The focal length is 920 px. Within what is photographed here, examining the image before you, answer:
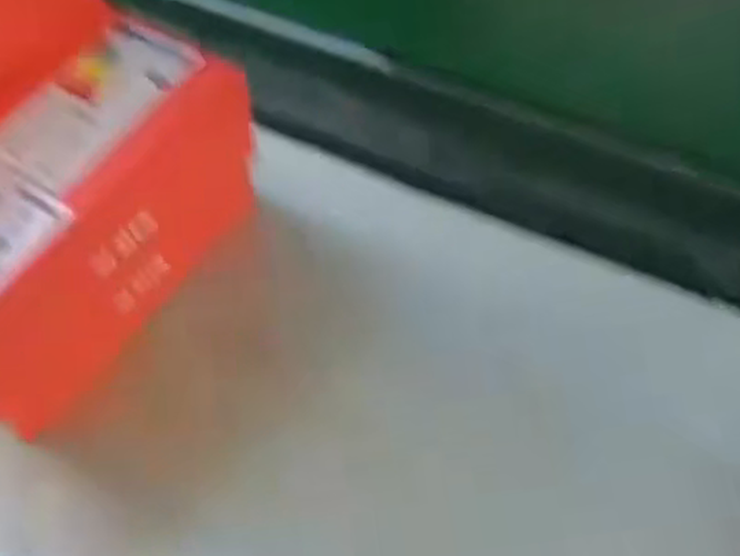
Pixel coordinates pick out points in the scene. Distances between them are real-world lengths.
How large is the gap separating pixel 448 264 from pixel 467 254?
0.037 feet

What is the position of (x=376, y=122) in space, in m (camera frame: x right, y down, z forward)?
(0.002, -0.087, 0.522)

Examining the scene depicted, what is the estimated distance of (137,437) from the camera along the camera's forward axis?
414mm

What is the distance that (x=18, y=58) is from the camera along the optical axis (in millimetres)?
396

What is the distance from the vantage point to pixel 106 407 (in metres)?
0.42

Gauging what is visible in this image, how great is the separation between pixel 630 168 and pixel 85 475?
0.33 meters

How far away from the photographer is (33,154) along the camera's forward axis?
37.5 cm

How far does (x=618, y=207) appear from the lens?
0.51m

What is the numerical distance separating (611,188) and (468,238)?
0.08m

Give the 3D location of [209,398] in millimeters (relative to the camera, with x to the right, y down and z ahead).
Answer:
(-76, 57, 427)

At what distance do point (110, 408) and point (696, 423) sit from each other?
0.844 ft

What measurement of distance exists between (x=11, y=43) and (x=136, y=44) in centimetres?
5.6

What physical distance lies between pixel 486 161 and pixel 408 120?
0.162ft

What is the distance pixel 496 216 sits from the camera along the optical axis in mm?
501

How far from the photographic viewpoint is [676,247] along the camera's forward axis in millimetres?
490

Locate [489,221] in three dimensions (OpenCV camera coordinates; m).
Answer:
(0.061, -0.030, 0.499)

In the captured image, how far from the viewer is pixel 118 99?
1.291 feet

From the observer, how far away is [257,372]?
437 millimetres
